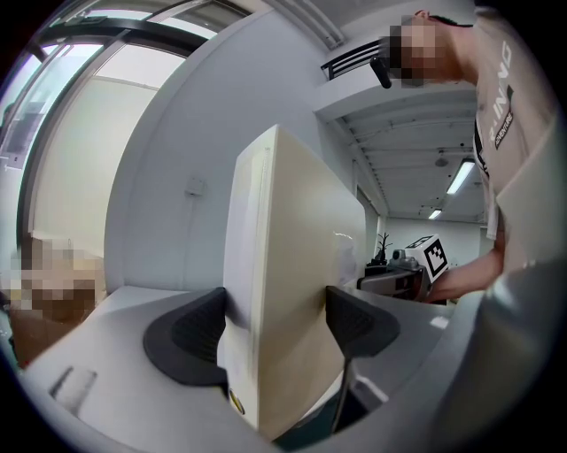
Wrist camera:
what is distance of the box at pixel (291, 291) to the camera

0.069 metres.

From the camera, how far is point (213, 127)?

0.572 metres.

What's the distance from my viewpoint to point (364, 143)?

1.707 metres.

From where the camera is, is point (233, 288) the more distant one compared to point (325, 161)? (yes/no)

No.

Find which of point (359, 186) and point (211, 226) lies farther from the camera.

Point (359, 186).

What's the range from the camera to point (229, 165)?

0.665 metres.

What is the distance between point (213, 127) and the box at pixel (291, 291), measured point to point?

0.841 metres.

